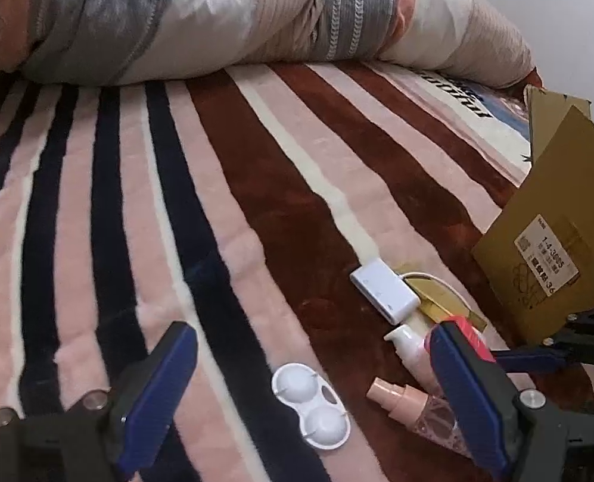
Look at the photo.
In this image, the depth of pixel x=459, y=238 is roughly 340 mm.
From the viewpoint of this photo, pixel x=444, y=129 is 509 mm away.
The depth of pixel x=30, y=260 is 245 mm.
